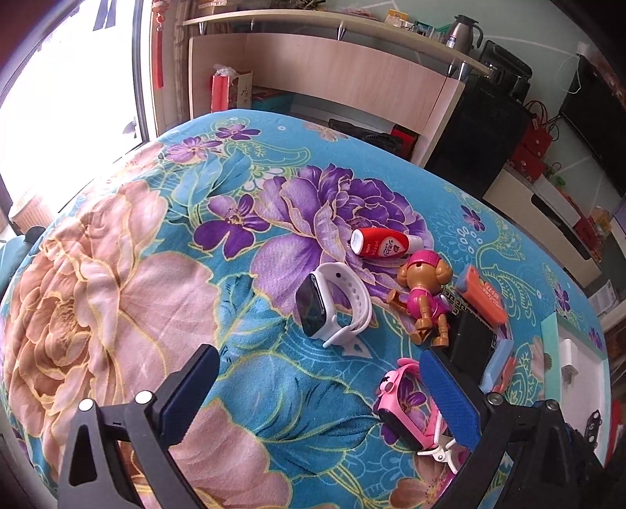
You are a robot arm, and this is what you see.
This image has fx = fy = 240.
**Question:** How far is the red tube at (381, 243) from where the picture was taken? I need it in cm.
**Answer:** 20.2 cm

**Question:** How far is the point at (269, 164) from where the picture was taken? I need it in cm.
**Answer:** 26.0 cm

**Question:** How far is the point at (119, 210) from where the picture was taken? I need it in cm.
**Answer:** 17.2 cm

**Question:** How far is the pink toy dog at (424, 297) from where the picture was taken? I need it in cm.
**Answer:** 16.8 cm

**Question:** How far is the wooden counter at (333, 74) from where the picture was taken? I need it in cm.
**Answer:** 98.0 cm

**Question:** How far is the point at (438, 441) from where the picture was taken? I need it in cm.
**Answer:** 11.2 cm

